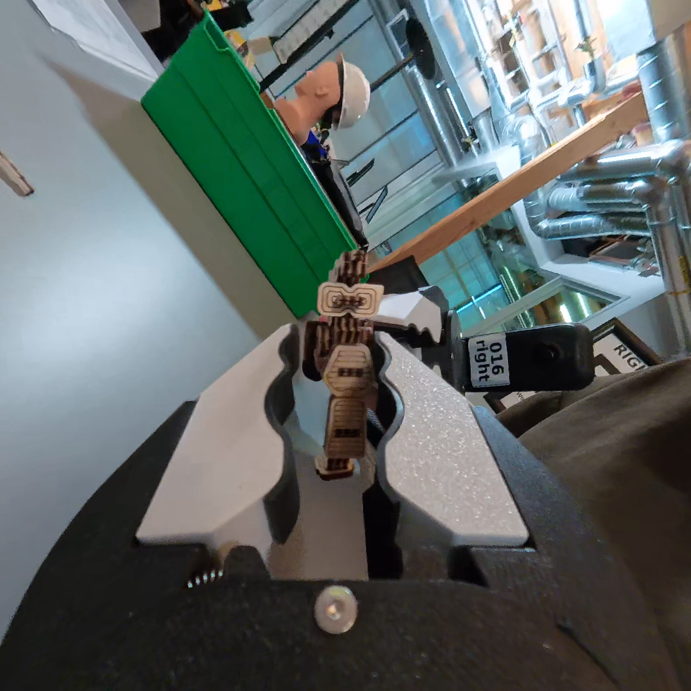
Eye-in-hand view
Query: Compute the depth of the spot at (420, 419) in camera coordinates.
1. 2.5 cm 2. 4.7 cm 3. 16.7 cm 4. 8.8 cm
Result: 4
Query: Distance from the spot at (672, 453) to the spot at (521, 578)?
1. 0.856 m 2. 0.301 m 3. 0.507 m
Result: 2
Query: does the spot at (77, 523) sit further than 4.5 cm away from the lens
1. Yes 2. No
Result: 1
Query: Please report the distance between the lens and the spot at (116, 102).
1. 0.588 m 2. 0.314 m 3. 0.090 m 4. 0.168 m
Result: 2
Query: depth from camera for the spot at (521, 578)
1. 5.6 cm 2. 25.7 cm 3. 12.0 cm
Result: 1
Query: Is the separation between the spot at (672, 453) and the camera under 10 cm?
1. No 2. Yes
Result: 1
